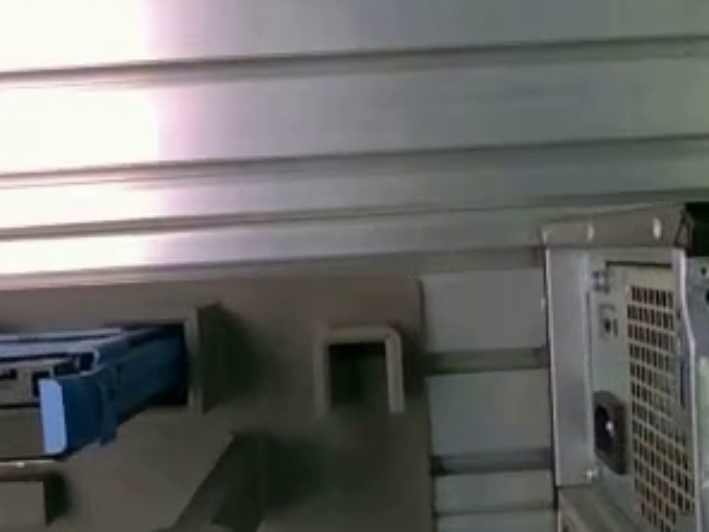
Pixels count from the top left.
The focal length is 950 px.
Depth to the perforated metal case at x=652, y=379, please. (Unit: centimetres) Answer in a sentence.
From where the picture was taken, the perforated metal case at x=652, y=379 is about 27.9 centimeters away.

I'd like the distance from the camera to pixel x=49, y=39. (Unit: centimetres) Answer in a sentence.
From the lens, pixel x=49, y=39 is about 37.1 centimeters away.

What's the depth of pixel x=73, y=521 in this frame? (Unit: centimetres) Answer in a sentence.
Pixel x=73, y=521 is at a depth of 36.5 centimeters.

